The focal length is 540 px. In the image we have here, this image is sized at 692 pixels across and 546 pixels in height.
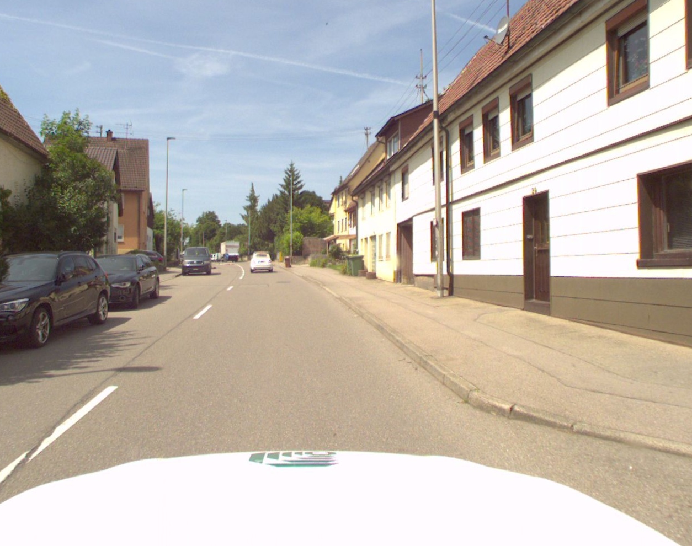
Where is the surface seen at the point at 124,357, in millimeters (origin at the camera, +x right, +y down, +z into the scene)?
(-3259, 1213, 7560)

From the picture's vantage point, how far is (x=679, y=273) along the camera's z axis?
24.3ft

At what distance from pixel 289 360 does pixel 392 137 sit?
63.5 ft

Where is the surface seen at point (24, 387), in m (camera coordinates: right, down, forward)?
(-3.70, 1.30, 5.81)

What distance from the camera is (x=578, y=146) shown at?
949cm

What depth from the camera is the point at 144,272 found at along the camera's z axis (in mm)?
14688

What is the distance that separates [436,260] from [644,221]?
701 cm

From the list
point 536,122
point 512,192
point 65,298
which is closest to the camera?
point 65,298

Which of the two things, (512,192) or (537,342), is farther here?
(512,192)

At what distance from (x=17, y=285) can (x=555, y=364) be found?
8.13 m

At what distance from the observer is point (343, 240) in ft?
163

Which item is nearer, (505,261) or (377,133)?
(505,261)

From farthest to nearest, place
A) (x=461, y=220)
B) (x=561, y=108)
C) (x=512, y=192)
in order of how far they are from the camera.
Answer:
(x=461, y=220), (x=512, y=192), (x=561, y=108)

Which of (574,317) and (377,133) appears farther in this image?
(377,133)

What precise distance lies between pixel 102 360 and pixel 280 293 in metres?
11.5

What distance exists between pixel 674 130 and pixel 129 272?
12476 mm

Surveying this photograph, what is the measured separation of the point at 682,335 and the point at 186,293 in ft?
50.4

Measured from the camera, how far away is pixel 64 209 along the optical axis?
59.5 ft

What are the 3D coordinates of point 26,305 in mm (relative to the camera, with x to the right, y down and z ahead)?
(-5070, 508, 7975)

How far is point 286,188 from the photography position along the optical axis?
236 feet

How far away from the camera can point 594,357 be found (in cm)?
693

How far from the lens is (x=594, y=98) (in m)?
9.06

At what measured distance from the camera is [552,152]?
10.3m
